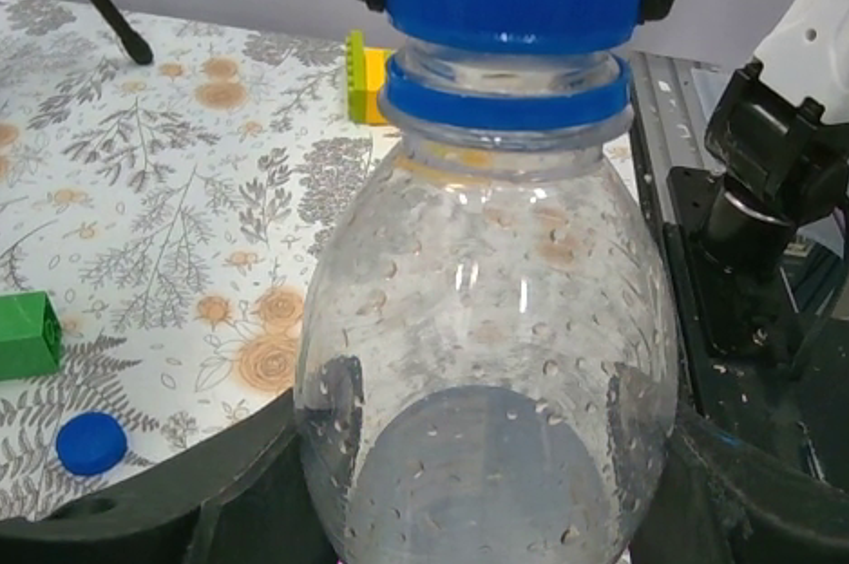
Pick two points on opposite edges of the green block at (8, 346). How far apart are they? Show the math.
Actual span ≈ 4.3 cm
Edge pixels: (2, 297), (12, 378)
Apparent span = √((12 - 2)² + (378 - 297)²) = 82 px
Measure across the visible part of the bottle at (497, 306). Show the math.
Actual span ≈ 5.3 cm
Edge pixels: (306, 306), (670, 306)
Apparent span = 670 - 306 = 364 px
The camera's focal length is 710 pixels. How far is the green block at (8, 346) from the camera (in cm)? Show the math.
Distance from the camera = focal length × actual span / apparent span = 710 × 4.3 / 82 = 37.2 cm
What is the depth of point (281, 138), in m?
0.55
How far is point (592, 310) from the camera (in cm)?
9.0
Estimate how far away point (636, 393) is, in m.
0.10
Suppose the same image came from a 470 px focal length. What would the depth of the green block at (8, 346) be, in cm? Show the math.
Distance from the camera = focal length × actual span / apparent span = 470 × 4.3 / 82 = 24.6 cm
